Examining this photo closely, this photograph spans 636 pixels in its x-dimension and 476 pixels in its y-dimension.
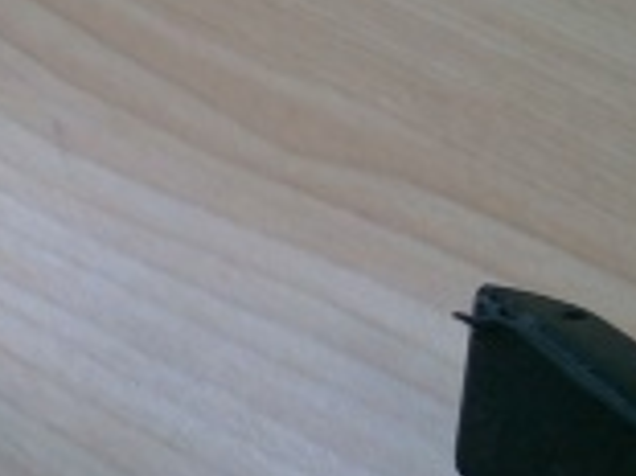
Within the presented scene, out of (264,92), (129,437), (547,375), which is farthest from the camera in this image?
(264,92)

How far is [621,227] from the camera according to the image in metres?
0.165

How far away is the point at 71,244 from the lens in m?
0.141

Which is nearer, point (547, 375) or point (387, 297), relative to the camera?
point (547, 375)

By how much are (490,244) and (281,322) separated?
0.039 metres

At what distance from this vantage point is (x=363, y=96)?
173mm

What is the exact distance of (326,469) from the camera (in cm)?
12.8

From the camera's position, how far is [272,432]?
0.425 ft

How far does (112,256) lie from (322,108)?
0.051m

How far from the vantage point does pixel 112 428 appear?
0.408ft

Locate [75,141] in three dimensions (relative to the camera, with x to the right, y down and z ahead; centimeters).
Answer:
(-4.3, -1.7, 15.4)

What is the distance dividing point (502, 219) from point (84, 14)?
0.087 meters

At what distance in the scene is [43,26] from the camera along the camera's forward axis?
0.169m

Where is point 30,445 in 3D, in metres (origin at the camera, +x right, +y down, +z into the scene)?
(-0.041, 0.030, 0.120)

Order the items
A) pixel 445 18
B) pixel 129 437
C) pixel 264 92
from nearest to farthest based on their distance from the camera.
pixel 129 437
pixel 264 92
pixel 445 18

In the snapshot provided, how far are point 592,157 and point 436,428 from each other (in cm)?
6.4

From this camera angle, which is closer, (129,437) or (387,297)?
(129,437)

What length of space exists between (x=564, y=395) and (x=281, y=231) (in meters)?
0.073

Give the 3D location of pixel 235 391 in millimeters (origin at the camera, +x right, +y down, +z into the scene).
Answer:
(-12, 23, 132)

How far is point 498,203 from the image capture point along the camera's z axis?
0.163 m

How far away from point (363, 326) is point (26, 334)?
52mm

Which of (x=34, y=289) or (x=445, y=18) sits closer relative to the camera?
(x=34, y=289)

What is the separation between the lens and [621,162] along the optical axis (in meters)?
0.174
